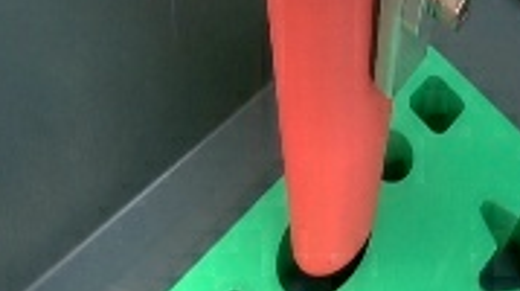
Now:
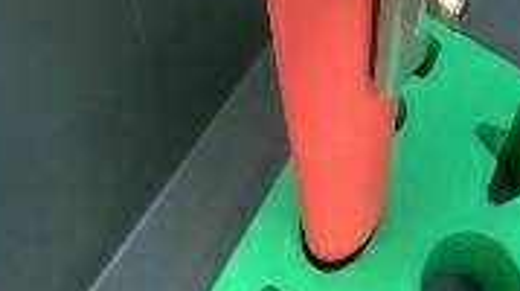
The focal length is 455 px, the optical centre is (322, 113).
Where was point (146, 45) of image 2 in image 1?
[176, 24]
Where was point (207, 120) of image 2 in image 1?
[228, 112]
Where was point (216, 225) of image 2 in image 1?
[214, 215]
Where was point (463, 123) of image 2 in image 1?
[469, 194]
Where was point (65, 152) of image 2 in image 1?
[84, 103]
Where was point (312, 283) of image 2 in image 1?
out of view
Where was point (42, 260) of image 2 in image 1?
[49, 194]
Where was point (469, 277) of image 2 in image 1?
out of view
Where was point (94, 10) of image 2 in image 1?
out of view
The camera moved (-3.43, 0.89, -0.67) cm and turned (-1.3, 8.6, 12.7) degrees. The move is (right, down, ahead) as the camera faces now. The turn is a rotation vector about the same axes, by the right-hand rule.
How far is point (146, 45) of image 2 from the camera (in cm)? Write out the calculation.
Same point in image 1: (176, 24)
Lens distortion: small, but non-square pixels can throw off triangulation
Depth by eye ~ 27.2 cm
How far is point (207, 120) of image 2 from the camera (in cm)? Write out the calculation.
Same point in image 1: (228, 112)
Lens distortion: small
With the camera's turn undone = (228, 112) rotated by (1.3, -8.6, -12.7) degrees = (156, 131)
Shift in x = 156 - 207 = -51 px
Pixels from centre = 156 - 322 = -166 px
Depth = (focal length * move right - pixels from centre * move ahead) / shift = (455 * (-3.43) - (-166) * (-0.67)) / (-51) = (-1560.65 - 111.22) / (-51) = -1671.87 / (-51) = 32.8 cm
